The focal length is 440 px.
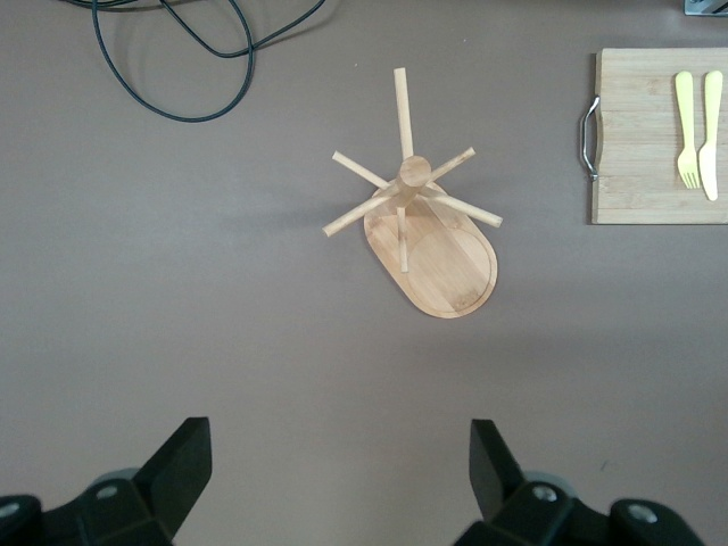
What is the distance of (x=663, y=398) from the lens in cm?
64.5

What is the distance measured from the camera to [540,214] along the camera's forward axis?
0.629 metres

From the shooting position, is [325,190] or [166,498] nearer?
[166,498]

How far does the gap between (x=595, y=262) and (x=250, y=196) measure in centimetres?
50.5

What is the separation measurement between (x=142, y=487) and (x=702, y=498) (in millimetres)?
825

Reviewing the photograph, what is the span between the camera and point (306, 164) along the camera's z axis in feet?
2.056

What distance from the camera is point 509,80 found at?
61.7 centimetres

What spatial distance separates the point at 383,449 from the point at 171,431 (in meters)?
0.317

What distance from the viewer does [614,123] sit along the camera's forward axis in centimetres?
60.4

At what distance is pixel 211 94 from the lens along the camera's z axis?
62.1cm

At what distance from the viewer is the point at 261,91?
62.0 centimetres

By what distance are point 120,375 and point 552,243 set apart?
66.0 centimetres

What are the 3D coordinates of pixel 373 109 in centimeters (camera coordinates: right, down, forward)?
(0.9, -23.7, 62.1)

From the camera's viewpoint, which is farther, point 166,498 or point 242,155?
point 242,155

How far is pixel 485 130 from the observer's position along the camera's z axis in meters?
0.622

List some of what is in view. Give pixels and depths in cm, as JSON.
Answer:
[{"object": "rack", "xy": [432, 245], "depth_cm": 62.3}]

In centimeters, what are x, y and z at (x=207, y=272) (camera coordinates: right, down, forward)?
(-23.1, -0.8, 63.7)
